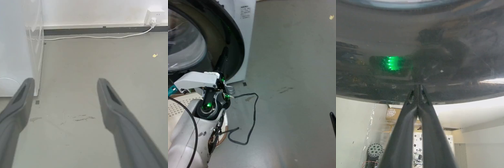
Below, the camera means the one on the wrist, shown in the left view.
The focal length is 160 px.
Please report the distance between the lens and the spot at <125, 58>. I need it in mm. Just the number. 918
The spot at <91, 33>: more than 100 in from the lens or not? No
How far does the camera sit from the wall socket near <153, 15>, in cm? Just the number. 101.6
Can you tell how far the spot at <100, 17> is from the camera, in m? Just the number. 1.011
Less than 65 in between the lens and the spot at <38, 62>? Yes
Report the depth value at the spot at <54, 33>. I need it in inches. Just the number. 40.7
